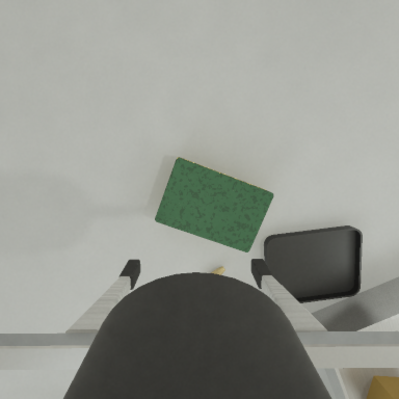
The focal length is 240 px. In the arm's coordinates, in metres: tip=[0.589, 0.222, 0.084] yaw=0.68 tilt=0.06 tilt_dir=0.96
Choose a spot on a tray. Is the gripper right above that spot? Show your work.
Tray: pixel (317, 262)
Where the gripper would land: (189, 215)
Gap right in the picture ≈ 0.146 m
Gap up in the picture ≈ -0.064 m
Picture right, in the arm's axes = (cos(yaw), sin(yaw)) = (cos(0.68), sin(0.68)) = (0.778, 0.629)
Picture up, in the arm's axes = (-sin(yaw), cos(yaw)) = (-0.629, 0.778)
Move = gap right × picture right + gap up × picture up = 0.146 × (0.778, 0.629) + (-0.064) × (-0.629, 0.778) = (0.154, 0.042) m
Target = tip + move = (0.589, 0.222) + (0.154, 0.042) = (0.743, 0.264) m
Length of the move = √(0.154² + 0.042²) = 0.160 m
Lined up (within 0.02 m)? 0.160 ≥ 0.02, so no
